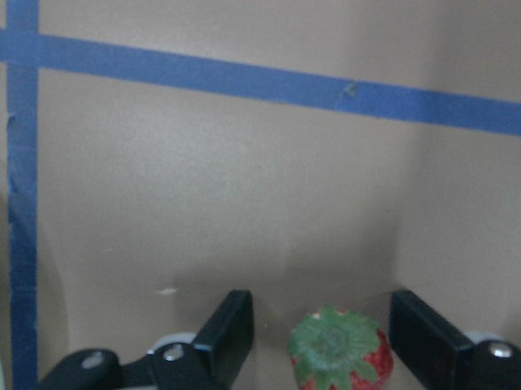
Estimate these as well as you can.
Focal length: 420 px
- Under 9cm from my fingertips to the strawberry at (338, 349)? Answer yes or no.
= Yes
